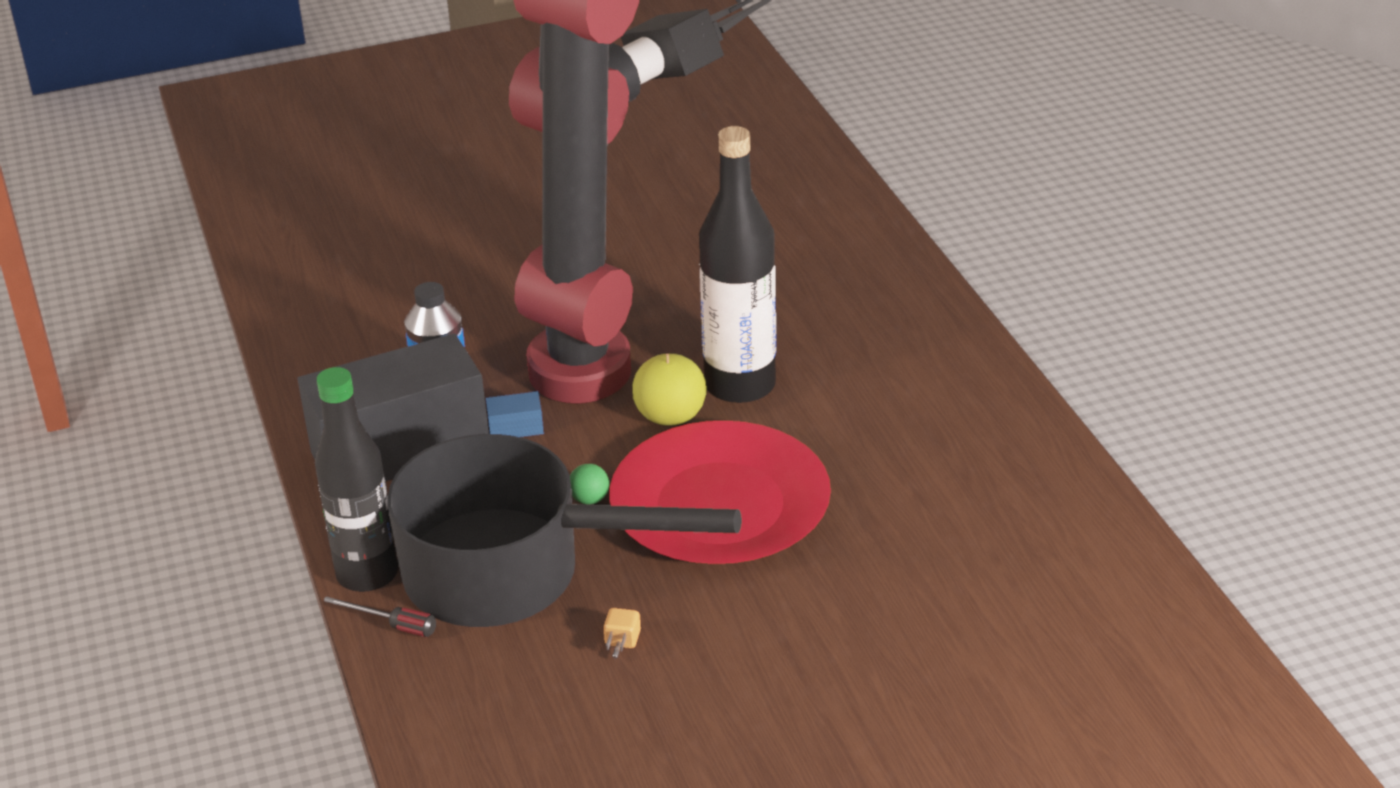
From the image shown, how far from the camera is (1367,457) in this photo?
333.1 centimetres

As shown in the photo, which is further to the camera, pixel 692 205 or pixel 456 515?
pixel 692 205

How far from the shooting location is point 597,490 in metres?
2.045

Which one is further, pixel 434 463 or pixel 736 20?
pixel 736 20

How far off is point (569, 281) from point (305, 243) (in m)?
0.469

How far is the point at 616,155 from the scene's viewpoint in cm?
259.3

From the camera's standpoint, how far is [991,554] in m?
1.992

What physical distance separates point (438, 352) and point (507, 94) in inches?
27.66

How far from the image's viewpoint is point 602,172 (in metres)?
2.085

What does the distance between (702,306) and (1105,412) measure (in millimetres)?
1459

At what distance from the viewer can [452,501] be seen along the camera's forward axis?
204.1 centimetres

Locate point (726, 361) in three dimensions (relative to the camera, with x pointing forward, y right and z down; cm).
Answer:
(216.0, 2.7, -3.3)

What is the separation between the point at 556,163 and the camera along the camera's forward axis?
2.065 meters

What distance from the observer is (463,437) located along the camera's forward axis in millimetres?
2005

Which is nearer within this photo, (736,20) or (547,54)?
(547,54)

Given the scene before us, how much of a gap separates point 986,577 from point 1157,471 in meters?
1.429

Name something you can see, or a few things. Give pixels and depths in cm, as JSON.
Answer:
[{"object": "plug", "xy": [621, 629], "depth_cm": 189.2}, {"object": "ball", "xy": [588, 484], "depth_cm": 204.2}]

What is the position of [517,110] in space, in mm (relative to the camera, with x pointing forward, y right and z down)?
(2133, -186, -289)
